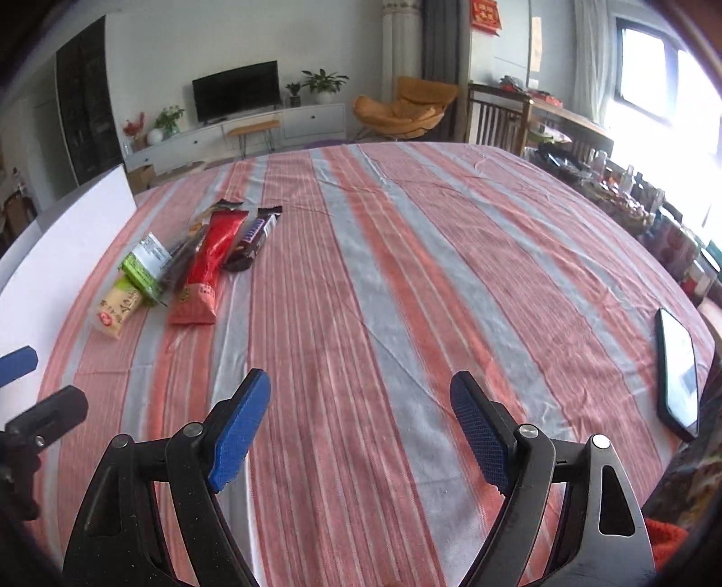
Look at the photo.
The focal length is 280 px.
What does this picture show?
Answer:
A black gripper with blue pads is held open over a striped cloth with several packaged items on it, in a room with a television, a tan chair and a bright window in the background.
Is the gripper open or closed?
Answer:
It is open.
How much distance lies between the spot at [255, 237] and the surface at [424, 260], point to point? Report lengths in meters. Just the number.
Answer:
0.162
What's the camera's distance to the surface at [333, 369]? Report lengths in meters. Just the number.
Answer:
0.170
Distance of the surface at [386, 475] from the lens? Report lengths in meters. Just the number.
Answer:
0.122
How far does the camera sit from the spot at [255, 237]? Report lengths in meters. Just the number.
Answer:
0.252
